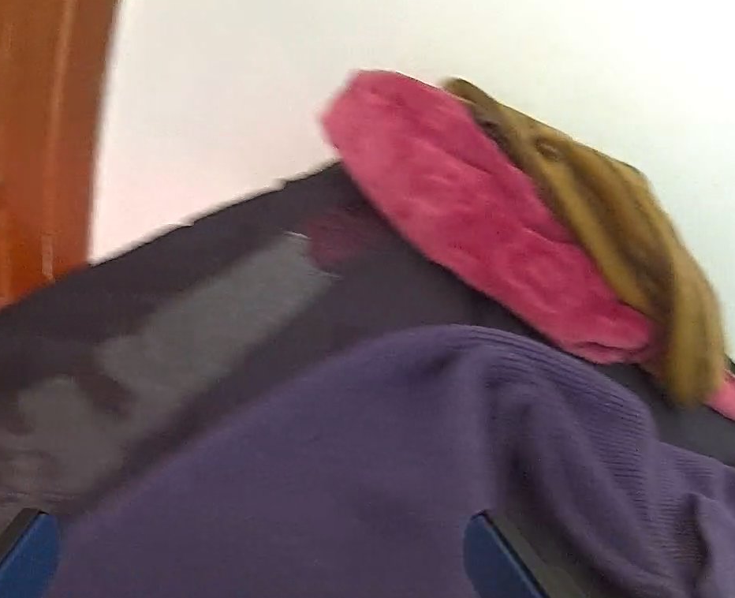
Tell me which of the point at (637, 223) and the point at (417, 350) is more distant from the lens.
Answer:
The point at (637, 223), by depth.
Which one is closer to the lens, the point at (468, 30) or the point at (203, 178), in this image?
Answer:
The point at (468, 30).
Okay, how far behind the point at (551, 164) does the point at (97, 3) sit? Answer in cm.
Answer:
Close to 23.4 cm.
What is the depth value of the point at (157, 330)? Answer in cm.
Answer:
Roughly 21.1 cm from the viewpoint.
